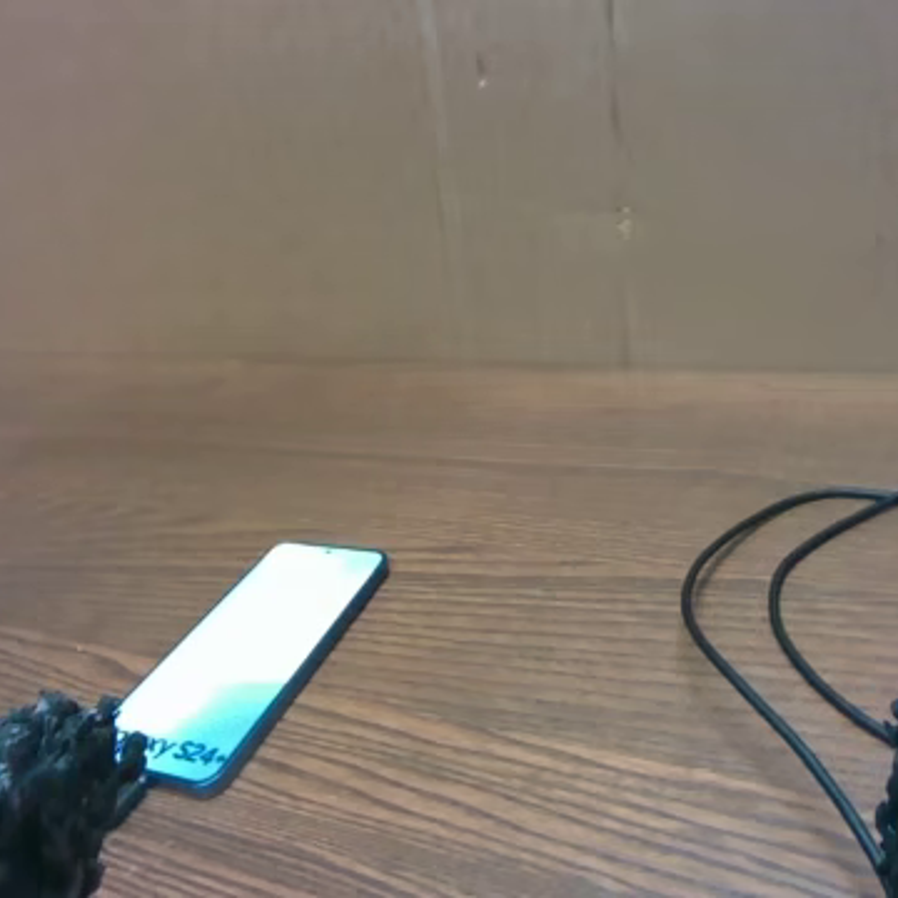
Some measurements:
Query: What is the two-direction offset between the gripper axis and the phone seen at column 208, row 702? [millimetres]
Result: 135 to the left and 181 down
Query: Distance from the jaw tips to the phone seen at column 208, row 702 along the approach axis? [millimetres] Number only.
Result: 205
